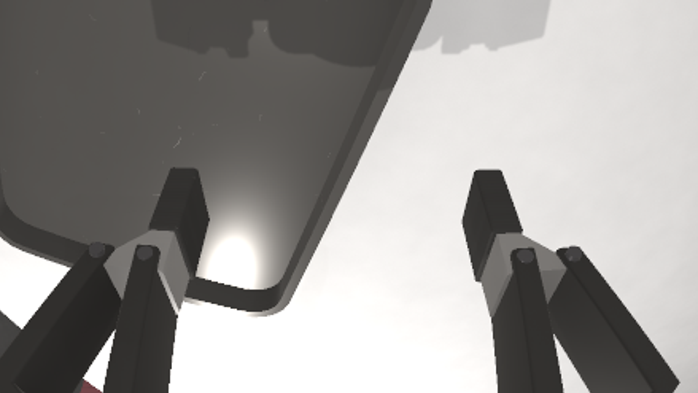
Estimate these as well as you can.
fingertips to the tray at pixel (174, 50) (centimeters): 12.8
forward TCP travel left to the spot at pixel (387, 196) (centimeters): 10.0
the spot at pixel (387, 196) left-right offset from the gripper axis (centimeters; count right as positive): 3.3
